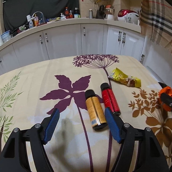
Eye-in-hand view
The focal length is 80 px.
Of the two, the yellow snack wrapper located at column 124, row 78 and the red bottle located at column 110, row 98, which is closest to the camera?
The red bottle.
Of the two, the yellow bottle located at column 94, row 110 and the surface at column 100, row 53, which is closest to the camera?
The yellow bottle located at column 94, row 110.
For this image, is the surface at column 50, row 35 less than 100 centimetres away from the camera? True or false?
True.
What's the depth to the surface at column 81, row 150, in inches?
Around 3.6 inches.
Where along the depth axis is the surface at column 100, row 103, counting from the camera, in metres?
Around 0.149 metres.
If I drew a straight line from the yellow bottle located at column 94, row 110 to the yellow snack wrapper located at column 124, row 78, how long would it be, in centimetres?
Around 11.0 centimetres.
